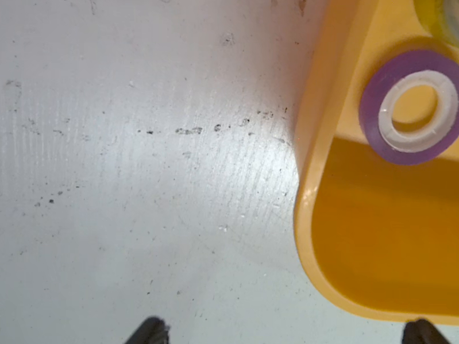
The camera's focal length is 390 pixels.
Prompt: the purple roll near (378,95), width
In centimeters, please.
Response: 5.3 centimeters

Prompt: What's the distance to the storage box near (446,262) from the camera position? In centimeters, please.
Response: 18.7 centimeters

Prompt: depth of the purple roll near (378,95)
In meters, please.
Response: 0.177 meters

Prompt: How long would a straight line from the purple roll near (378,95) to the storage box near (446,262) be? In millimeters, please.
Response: 83 millimeters

